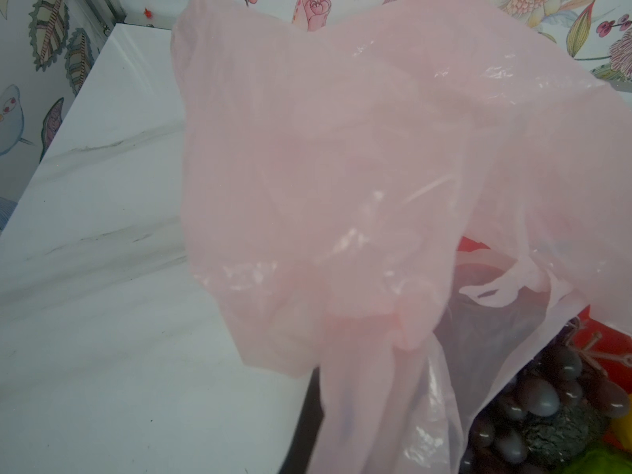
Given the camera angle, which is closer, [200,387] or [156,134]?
[200,387]

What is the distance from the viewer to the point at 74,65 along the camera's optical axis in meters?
0.35

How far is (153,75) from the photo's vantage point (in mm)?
318

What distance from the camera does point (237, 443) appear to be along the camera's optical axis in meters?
0.20

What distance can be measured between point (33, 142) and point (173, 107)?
0.17 metres

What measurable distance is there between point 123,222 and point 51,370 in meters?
0.12

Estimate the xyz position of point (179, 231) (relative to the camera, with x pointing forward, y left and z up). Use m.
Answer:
(0.255, 0.126, 0.005)

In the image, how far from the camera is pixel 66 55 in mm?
343

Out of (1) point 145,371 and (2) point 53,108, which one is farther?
(2) point 53,108

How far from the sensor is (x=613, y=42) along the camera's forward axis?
330 millimetres

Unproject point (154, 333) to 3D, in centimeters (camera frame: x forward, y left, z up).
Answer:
(22.7, 13.2, -7.4)

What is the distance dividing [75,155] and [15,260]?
105 mm

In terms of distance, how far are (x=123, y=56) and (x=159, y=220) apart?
0.21 m

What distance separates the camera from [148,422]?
207 mm

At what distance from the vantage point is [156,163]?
27.9 centimetres

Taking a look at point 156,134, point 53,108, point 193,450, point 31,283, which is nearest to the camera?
point 193,450

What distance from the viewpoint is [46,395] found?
0.21 meters
